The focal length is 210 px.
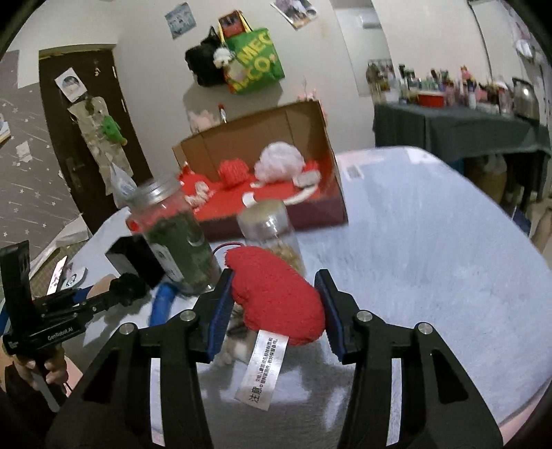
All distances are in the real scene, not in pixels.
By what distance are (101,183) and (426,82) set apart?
227.2 centimetres

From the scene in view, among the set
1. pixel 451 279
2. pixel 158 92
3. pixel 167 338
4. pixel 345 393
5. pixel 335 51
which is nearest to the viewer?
pixel 167 338

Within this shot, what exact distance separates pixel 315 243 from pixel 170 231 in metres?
0.151

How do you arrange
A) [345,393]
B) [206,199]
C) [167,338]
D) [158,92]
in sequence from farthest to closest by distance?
[158,92] > [206,199] > [345,393] > [167,338]

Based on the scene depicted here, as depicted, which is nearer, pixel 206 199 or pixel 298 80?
pixel 206 199

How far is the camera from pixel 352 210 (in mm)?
267

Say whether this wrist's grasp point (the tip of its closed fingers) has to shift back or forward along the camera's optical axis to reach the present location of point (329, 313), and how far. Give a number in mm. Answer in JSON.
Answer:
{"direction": "back", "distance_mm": 44}

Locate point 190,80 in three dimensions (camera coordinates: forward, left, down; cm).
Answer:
(119.9, 59.5, -99.4)

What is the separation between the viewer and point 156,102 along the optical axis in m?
1.302

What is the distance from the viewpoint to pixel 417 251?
6.87 inches

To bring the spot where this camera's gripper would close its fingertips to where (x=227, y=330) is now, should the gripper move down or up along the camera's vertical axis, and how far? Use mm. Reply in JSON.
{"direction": "down", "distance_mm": 53}

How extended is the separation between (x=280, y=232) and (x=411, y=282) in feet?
0.402

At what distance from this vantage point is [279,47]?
102.1 centimetres

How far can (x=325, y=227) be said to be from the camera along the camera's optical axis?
9.99 inches

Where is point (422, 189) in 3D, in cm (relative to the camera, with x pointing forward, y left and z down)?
(25.7, -21.9, -4.6)

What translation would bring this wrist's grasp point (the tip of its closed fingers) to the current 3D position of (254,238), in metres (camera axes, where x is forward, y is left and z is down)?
(0.035, 0.017, -0.023)

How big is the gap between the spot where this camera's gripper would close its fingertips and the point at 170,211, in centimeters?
10.7

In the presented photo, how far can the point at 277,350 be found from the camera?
3.17 inches

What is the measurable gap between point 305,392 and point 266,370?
0.063m

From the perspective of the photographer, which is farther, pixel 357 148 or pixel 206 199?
pixel 357 148

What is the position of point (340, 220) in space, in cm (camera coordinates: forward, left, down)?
(24.6, -7.9, 0.1)

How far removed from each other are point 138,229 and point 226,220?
7.93 inches

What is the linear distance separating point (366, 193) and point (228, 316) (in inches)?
10.54

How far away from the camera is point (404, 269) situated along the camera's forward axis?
0.540ft

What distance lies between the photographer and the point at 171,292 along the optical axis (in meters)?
0.211

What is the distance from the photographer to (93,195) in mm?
1040

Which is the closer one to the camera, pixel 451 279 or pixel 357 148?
pixel 451 279
